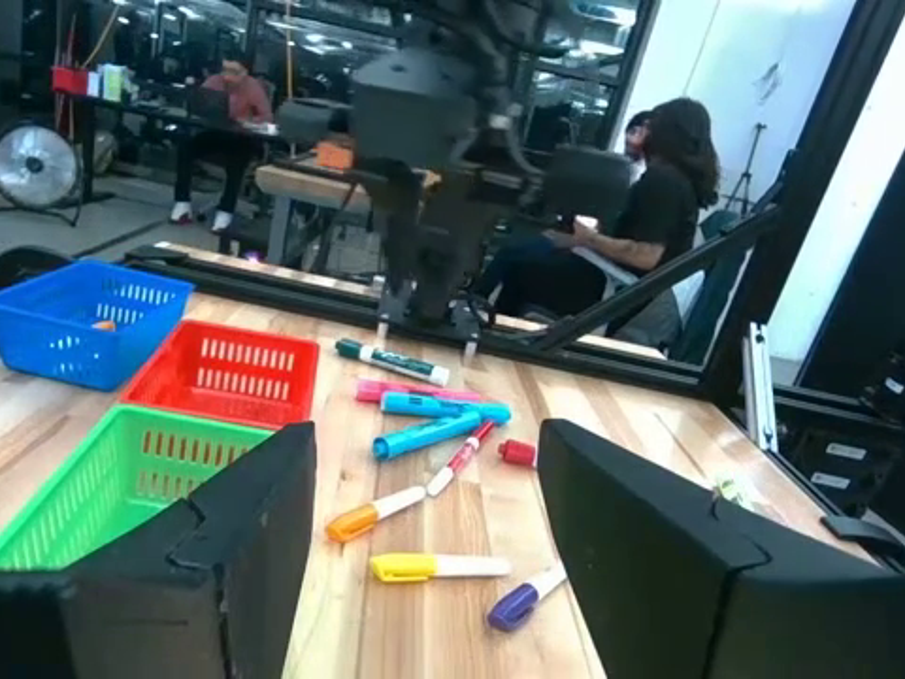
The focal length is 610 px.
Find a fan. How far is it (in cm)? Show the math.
Location: (31, 161)
Endpoints: (25, 207), (47, 129)
Span in the image = √((47 - 25)² + (207 - 129)²) = 81 px
Actual span ≈ 47.3 cm
Distance from the camera = focal length × actual span / span in the image = 610 × 47.3 / 81 = 356.2 cm
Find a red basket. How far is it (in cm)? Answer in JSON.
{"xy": [225, 374], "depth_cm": 50.9}
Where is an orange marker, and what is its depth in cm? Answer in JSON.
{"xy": [349, 525], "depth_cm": 37.5}
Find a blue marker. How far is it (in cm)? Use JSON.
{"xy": [393, 444], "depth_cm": 46.6}
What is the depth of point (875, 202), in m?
2.626
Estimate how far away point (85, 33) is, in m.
3.766
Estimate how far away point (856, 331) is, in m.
2.552
